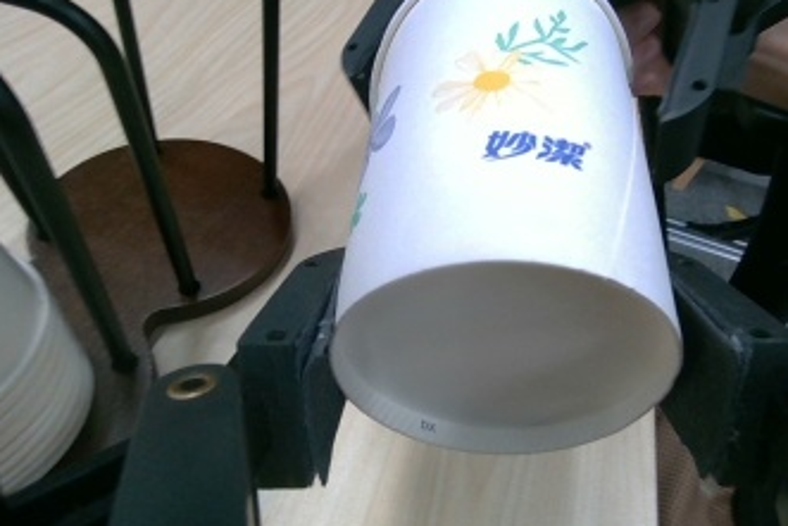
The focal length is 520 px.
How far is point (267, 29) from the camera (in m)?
0.192
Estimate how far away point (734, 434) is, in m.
0.068
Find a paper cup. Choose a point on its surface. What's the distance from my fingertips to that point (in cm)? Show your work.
Where the fingertips would meet: pixel (492, 281), depth ≈ 11.2 cm
Paper cup: pixel (505, 341), depth ≈ 6.9 cm
Forward = object depth - fingertip depth = 6.9 - 11.2 = -4.3 cm
Right of the fingertips ≈ -0.2 cm
Down from the fingertips ≈ 0.5 cm
Total distance = √(forward² + right² + down²) = √((-4.3)² + (-0.2)² + 0.5²) = 4.3 cm
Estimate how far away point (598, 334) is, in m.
0.067
